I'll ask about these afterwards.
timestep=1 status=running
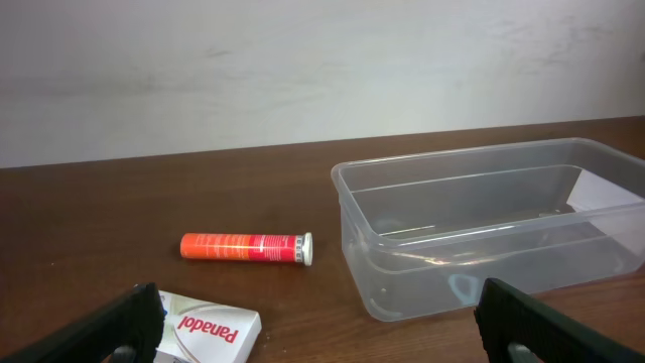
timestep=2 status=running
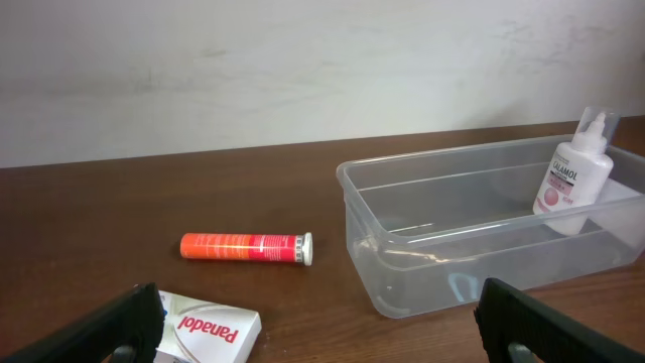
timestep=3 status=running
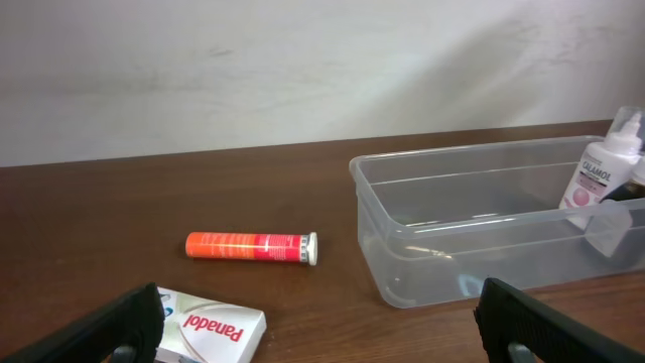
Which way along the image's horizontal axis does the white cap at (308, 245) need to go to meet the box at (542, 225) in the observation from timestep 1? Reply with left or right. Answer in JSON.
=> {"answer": "right"}
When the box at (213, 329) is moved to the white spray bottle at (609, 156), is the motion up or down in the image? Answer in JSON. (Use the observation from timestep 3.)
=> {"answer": "up"}
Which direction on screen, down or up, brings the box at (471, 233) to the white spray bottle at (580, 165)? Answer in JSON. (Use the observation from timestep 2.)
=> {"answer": "up"}
